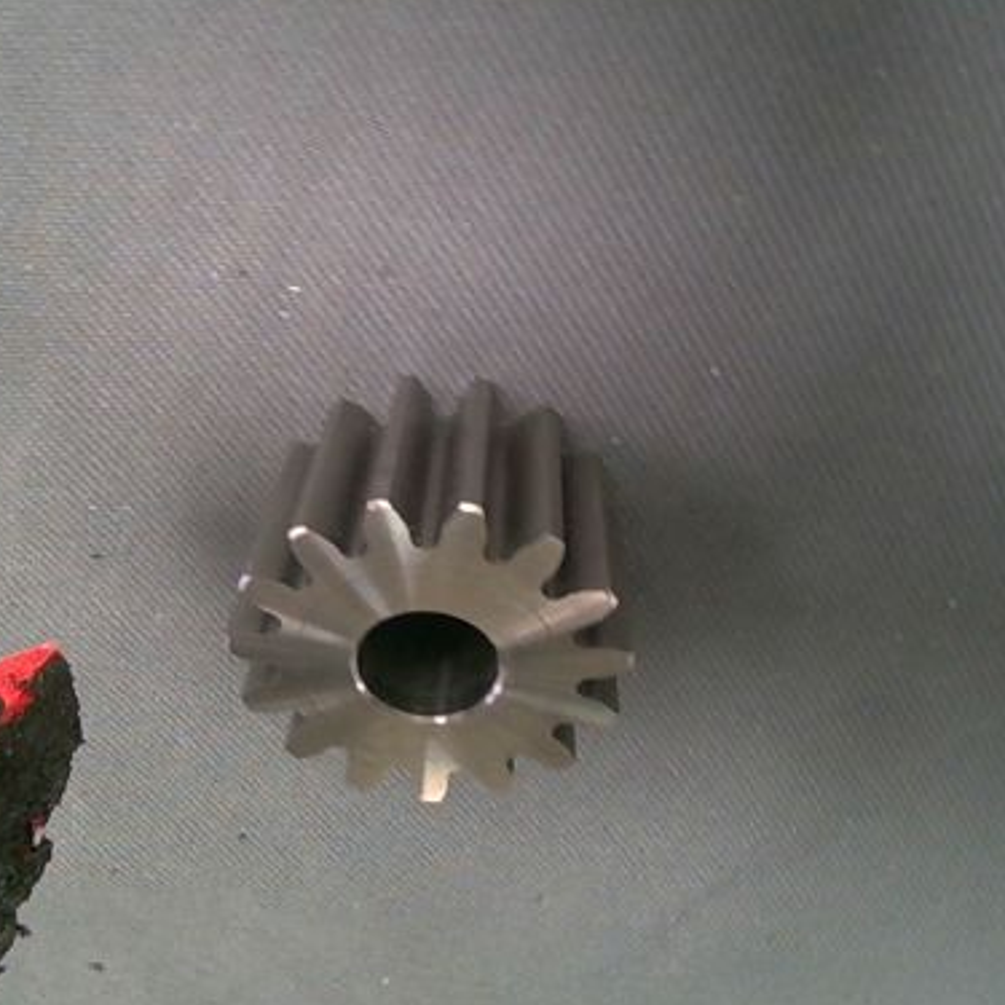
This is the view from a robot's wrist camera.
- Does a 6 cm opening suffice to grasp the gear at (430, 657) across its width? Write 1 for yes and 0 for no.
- 1
